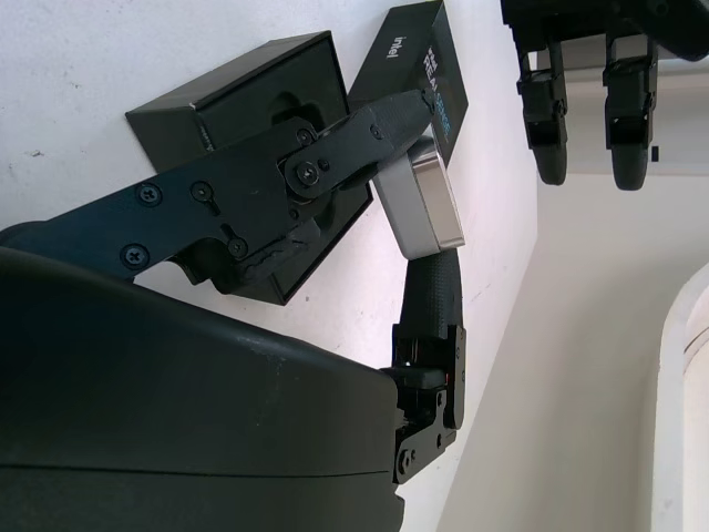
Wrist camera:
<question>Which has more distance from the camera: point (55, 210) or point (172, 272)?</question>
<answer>Point (172, 272).</answer>
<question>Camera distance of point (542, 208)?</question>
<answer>Approx. 125.6 centimetres.</answer>
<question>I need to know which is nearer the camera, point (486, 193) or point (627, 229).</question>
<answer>Point (486, 193).</answer>
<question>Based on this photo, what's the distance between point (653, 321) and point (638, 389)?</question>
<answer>Approx. 17.1 centimetres.</answer>
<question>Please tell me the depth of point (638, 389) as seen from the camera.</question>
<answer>Approx. 82.8 centimetres.</answer>
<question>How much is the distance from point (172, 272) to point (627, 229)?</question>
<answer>Approx. 119.9 centimetres.</answer>
